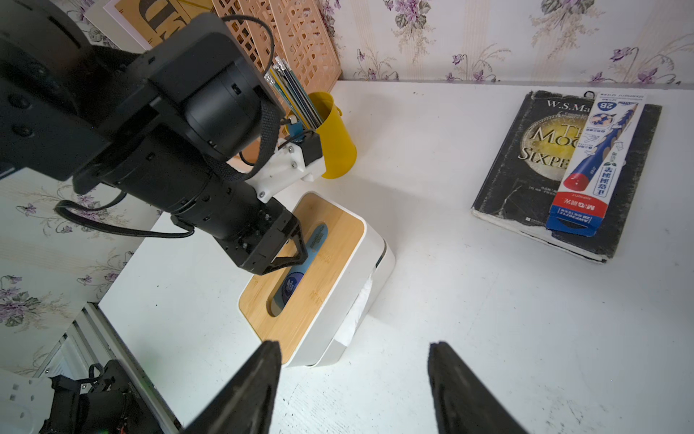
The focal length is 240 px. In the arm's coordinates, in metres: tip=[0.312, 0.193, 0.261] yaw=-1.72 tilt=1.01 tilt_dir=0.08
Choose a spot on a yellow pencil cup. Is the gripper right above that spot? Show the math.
Yellow pencil cup: at (336, 140)
Spot straight below the gripper: (420, 358)
Error right in the image ≈ -0.094 m
Error up in the image ≈ 0.310 m
Image right, in the arm's axes = (cos(yaw), sin(yaw)) = (cos(-1.72), sin(-1.72)) = (-0.149, -0.989)
Image up, in the arm's axes = (-sin(yaw), cos(yaw)) = (0.989, -0.149)
Move = error right × image right + error up × image up = -0.094 × (-0.149, -0.989) + 0.310 × (0.989, -0.149) = (0.321, 0.047) m
Goal = tip + move = (0.312, 0.193) + (0.321, 0.047) = (0.633, 0.240) m
Length of the move = √(0.321² + 0.047²) = 0.324 m
Lined up (within 0.02 m)? 0.324 ≥ 0.02, so no
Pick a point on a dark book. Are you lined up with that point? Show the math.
Dark book: at (514, 199)
Spot straight below the gripper: (420, 358)
Error right in the image ≈ 0.150 m
Error up in the image ≈ 0.177 m
Image right, in the arm's axes = (cos(yaw), sin(yaw)) = (cos(-1.72), sin(-1.72)) = (-0.149, -0.989)
Image up, in the arm's axes = (-sin(yaw), cos(yaw)) = (0.989, -0.149)
Move = error right × image right + error up × image up = 0.150 × (-0.149, -0.989) + 0.177 × (0.989, -0.149) = (0.153, -0.175) m
Goal = tip + move = (0.312, 0.193) + (0.153, -0.175) = (0.465, 0.018) m
Length of the move = √(0.153² + (-0.175)²) = 0.232 m
Lined up (within 0.02 m)? 0.232 ≥ 0.02, so no
